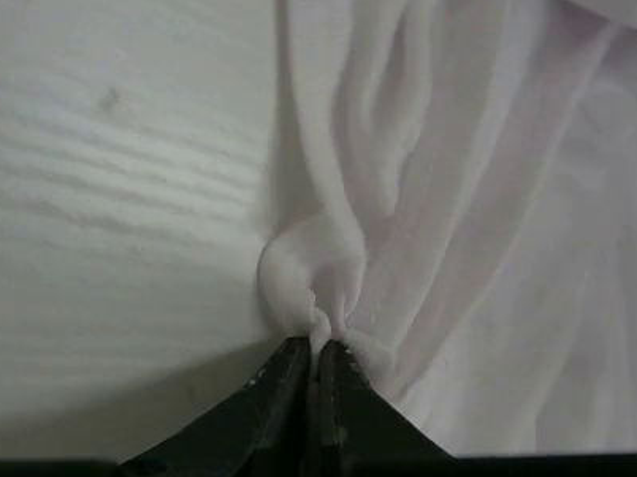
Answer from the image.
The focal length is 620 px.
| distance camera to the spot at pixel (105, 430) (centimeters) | 12.6 |
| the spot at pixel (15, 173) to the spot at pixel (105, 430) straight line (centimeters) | 5.4 |
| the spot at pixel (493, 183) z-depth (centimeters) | 18.6 |
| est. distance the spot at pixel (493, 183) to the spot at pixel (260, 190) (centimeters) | 7.7 |
